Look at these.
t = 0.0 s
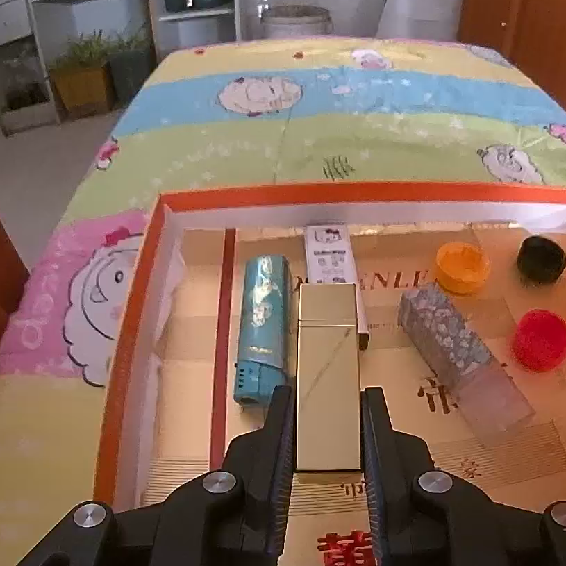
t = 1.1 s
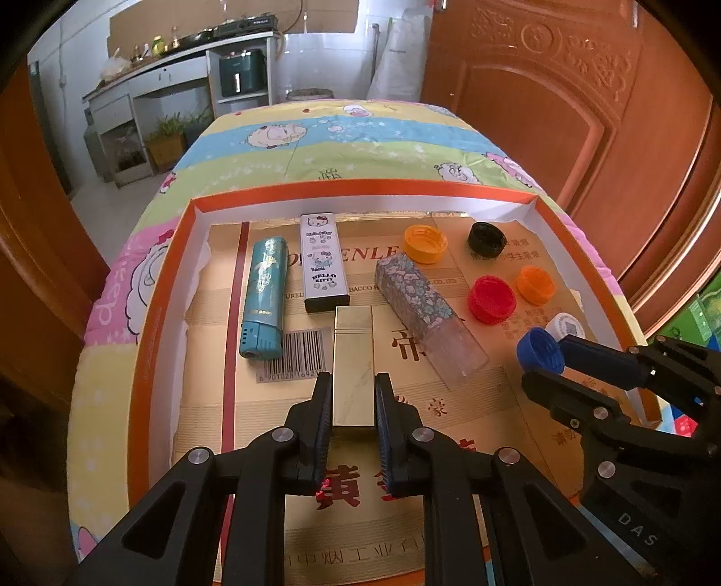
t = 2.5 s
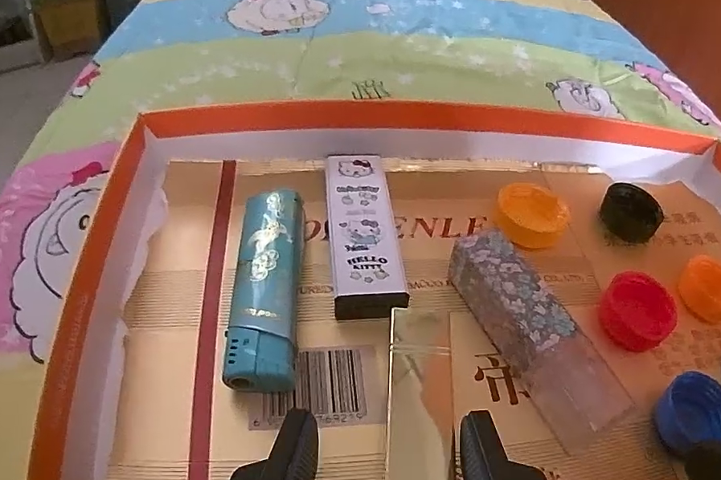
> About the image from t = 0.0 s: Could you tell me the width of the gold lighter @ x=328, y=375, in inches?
Just about 0.7 inches.
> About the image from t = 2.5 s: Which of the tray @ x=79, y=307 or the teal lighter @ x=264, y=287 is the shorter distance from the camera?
The tray is closest.
